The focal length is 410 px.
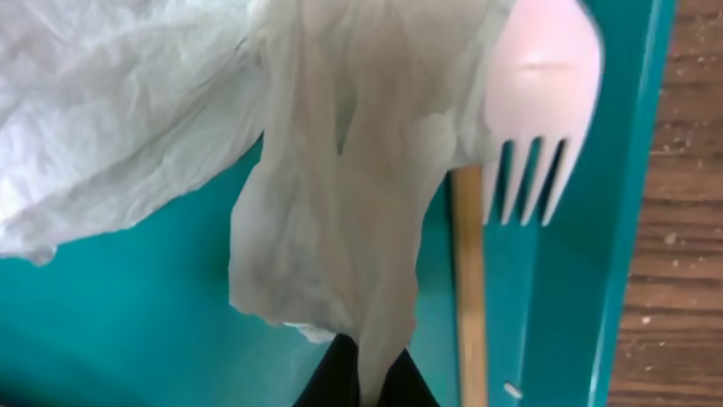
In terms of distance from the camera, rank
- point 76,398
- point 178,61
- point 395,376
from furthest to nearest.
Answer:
point 76,398 → point 178,61 → point 395,376

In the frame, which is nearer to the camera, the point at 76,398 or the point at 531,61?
the point at 531,61

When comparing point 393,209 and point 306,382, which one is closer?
point 393,209

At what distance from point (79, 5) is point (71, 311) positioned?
79 millimetres

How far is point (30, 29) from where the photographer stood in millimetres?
89

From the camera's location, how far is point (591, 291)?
97mm

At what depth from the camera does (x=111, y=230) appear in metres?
0.104

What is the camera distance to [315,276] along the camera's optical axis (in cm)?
9.7

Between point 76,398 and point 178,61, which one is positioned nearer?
point 178,61

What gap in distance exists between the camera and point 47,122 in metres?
0.093

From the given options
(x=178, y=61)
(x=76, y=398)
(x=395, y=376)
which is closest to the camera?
(x=395, y=376)

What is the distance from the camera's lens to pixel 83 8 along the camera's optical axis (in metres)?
0.089

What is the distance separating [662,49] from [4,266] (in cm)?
16.5

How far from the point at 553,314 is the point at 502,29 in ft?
0.239

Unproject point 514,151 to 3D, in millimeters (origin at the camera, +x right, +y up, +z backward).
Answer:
(34, 12, -90)

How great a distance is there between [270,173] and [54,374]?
0.088m

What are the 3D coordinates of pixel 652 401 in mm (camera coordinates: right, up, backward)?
(90, -61, -123)

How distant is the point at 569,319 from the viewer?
0.103 meters

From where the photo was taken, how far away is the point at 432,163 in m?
0.093

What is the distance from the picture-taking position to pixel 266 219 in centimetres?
10.0

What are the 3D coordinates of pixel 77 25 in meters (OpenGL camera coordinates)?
(-0.063, 0.039, -0.089)

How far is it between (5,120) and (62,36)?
23mm

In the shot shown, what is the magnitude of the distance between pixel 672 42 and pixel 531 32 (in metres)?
0.043
